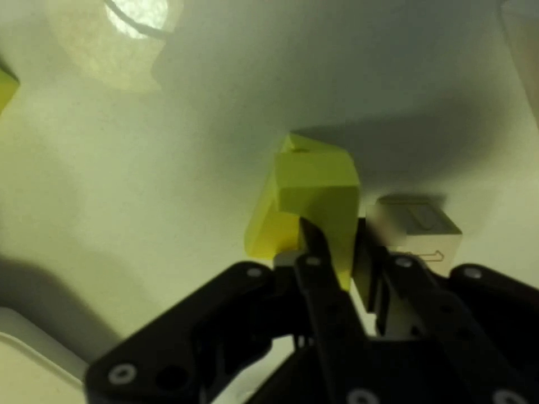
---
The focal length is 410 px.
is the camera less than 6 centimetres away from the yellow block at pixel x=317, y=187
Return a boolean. false
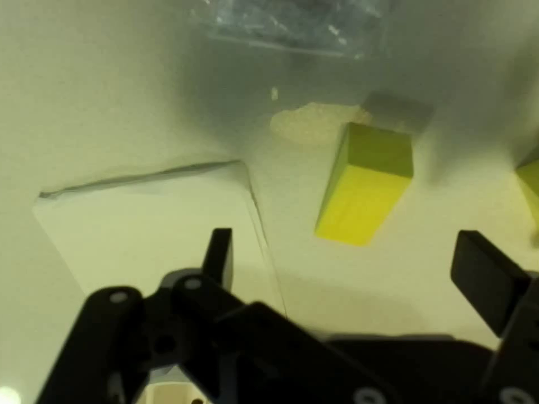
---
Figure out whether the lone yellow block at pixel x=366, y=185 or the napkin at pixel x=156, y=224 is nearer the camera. the lone yellow block
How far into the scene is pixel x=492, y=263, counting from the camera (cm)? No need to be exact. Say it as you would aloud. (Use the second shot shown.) thirteen centimetres
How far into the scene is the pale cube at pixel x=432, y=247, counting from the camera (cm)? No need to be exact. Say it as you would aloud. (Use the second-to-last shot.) nineteen centimetres
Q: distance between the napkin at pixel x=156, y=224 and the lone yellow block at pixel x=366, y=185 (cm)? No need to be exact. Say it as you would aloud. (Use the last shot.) twelve centimetres
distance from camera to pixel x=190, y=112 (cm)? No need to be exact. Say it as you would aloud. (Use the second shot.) nineteen centimetres
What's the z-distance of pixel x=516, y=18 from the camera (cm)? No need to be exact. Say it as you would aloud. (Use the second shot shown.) sixteen centimetres
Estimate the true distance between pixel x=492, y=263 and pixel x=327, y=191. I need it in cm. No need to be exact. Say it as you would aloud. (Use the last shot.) nine centimetres
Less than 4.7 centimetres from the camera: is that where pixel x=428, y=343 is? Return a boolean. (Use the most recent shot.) false
